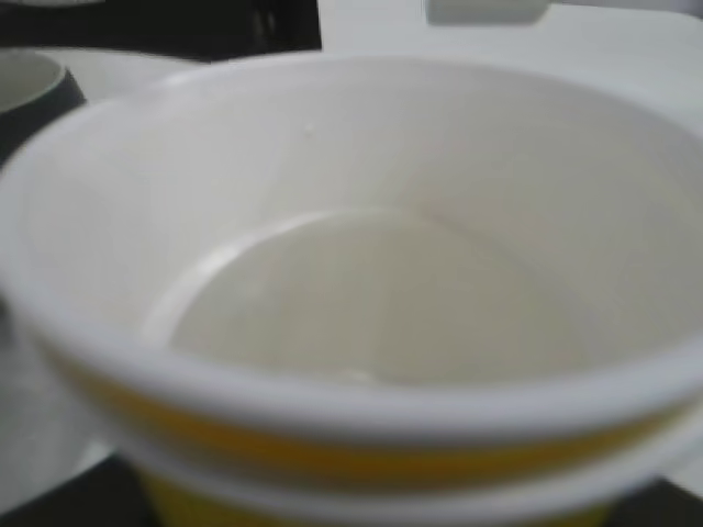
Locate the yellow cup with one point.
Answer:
(352, 284)

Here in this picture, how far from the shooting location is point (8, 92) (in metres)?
0.244

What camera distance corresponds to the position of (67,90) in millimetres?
220

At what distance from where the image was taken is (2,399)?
0.197 meters
